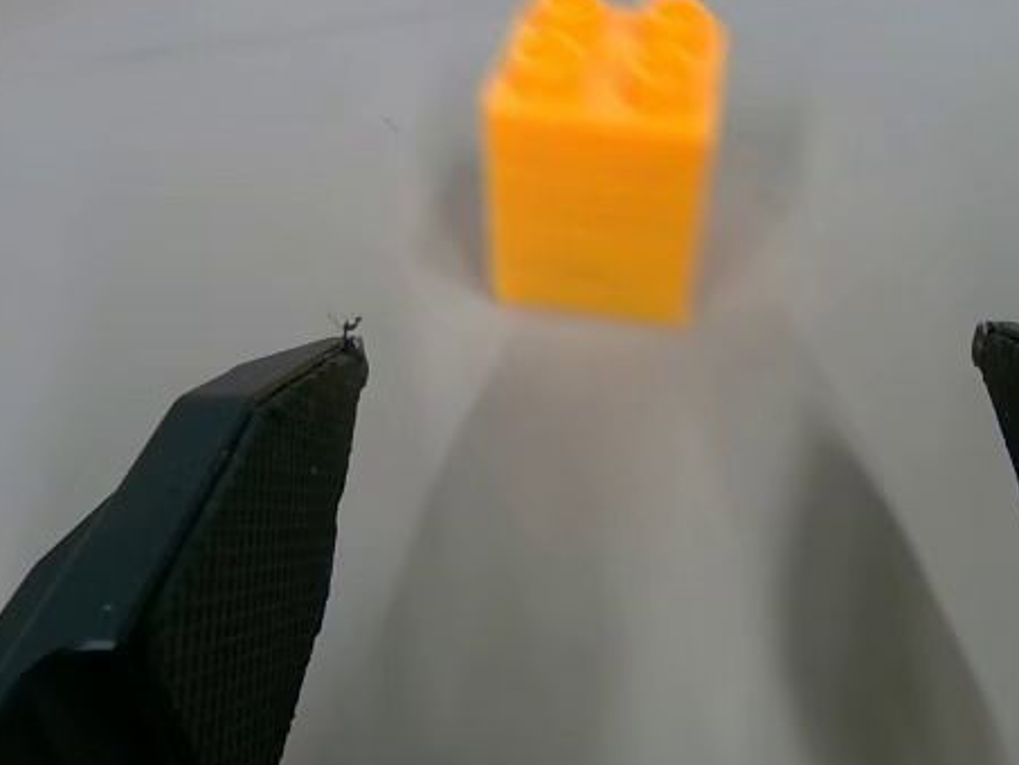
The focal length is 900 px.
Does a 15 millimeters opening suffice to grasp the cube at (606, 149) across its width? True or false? false
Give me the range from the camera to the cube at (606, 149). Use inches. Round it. 5 inches
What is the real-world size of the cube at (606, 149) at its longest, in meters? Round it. 0.05 meters
